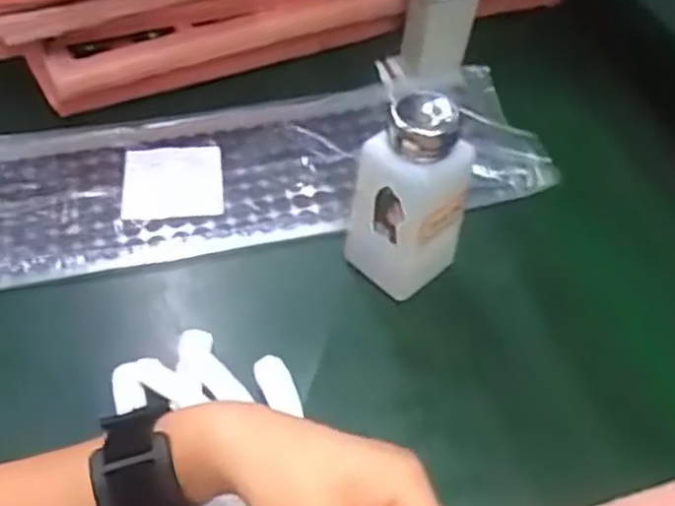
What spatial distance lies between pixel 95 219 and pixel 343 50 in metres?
0.28

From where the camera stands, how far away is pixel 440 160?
1.306 ft

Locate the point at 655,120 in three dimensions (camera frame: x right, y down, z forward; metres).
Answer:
(0.310, -0.131, 0.724)

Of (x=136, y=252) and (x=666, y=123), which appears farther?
(x=666, y=123)

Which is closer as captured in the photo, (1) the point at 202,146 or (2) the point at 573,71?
(1) the point at 202,146

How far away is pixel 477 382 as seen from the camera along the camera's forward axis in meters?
0.43

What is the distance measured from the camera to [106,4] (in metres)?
0.50

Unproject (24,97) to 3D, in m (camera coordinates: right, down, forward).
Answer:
(-0.244, -0.121, 0.550)

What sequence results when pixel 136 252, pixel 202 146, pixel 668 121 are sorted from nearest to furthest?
pixel 136 252 → pixel 202 146 → pixel 668 121

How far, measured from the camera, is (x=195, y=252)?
0.48 m

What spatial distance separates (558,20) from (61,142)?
19.37 inches

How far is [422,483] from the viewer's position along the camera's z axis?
28.8 cm

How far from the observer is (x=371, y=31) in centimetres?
63.5

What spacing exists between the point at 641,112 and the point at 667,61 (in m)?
0.05

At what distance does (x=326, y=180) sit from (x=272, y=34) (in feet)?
0.47

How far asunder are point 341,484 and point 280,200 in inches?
10.87

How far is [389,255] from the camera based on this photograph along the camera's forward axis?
44.0 cm

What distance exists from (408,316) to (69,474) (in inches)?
9.00

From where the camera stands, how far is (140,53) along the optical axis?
21.29 inches

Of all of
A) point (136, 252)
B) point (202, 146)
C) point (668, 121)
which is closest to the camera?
point (136, 252)

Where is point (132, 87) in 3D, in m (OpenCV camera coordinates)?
(-0.162, -0.131, 0.560)

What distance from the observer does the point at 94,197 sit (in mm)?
504

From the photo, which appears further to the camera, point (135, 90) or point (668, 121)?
point (668, 121)
